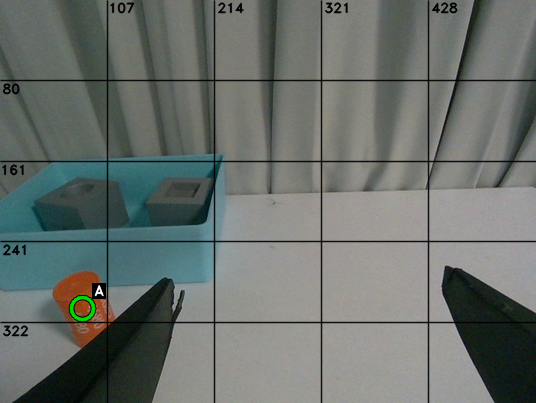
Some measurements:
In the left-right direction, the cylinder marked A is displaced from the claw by 20.7cm to the left.
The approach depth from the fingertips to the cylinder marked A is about 17.4cm.
